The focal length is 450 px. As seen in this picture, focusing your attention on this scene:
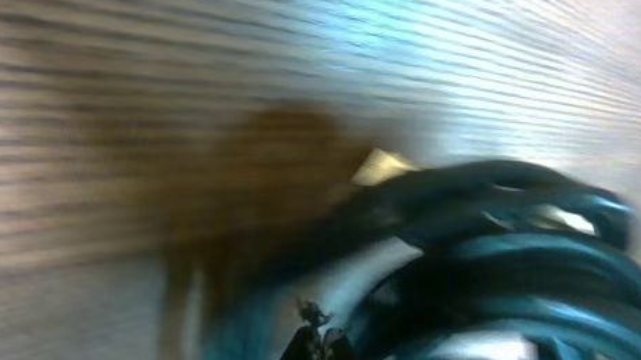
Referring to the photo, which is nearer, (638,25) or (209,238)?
(209,238)

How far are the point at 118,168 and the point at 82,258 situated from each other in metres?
0.02

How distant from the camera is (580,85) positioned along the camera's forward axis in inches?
6.82

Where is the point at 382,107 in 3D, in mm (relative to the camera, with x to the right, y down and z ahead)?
(15, -17, 108)

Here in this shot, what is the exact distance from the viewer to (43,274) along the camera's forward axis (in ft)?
0.24

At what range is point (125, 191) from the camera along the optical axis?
0.252 feet

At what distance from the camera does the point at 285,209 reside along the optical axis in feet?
0.34

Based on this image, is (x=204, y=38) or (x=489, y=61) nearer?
(x=204, y=38)

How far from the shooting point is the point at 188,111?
0.08 meters

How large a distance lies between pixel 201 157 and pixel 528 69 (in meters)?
0.11

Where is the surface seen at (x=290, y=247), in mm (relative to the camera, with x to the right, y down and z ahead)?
(-7, 16, 109)

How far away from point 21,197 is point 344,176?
66mm

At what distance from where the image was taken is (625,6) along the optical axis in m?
0.17

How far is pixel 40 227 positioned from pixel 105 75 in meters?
0.03

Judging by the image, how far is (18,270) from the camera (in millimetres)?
71

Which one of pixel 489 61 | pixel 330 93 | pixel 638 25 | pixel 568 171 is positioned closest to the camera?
pixel 330 93

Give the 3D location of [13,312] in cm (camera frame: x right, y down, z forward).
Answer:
(-5.1, 2.2, 7.4)

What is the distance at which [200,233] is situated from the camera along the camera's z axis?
91mm

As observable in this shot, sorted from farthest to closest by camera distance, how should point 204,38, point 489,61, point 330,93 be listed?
point 489,61 → point 330,93 → point 204,38

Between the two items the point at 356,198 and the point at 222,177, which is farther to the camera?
the point at 356,198

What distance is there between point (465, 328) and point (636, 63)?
0.572 ft

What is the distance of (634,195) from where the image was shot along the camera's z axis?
32.4 cm
